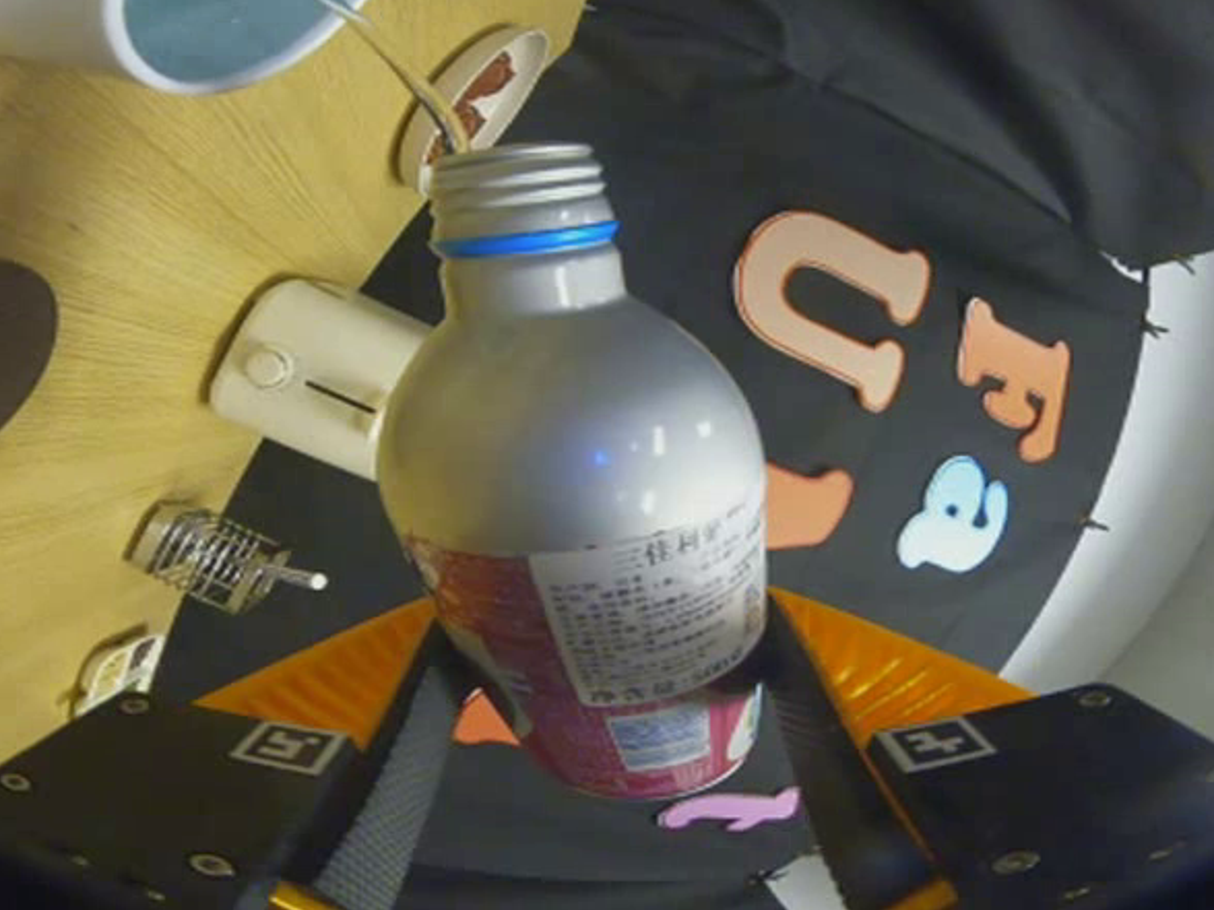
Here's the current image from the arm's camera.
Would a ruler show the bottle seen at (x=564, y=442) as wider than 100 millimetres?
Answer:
nope
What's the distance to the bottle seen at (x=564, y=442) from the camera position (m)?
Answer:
0.094 metres, roughly.
